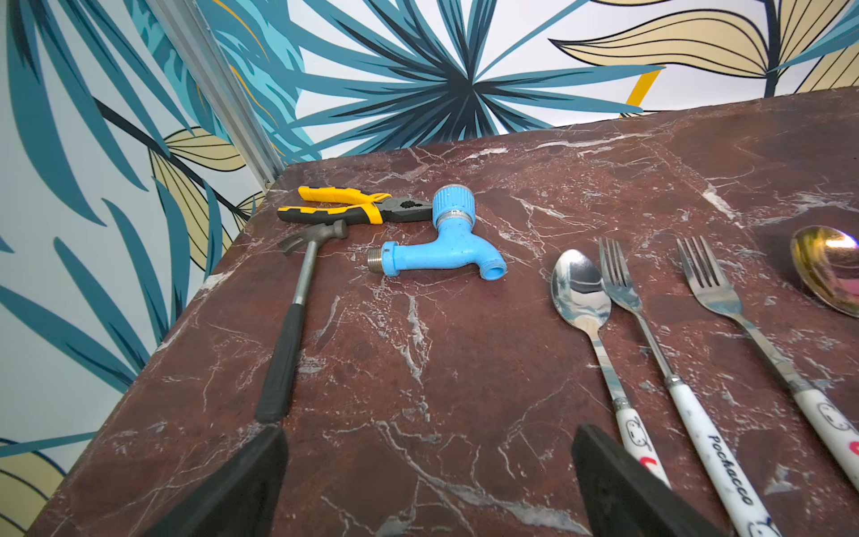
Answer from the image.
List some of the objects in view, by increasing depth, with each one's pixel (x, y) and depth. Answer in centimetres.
fork with white handle: [745, 509]; 12.5 cm
hammer with black handle: [272, 406]; 19.0 cm
metal spoon: [579, 296]; 19.8 cm
blue plastic faucet: [455, 246]; 23.4 cm
yellow black pliers: [377, 208]; 29.7 cm

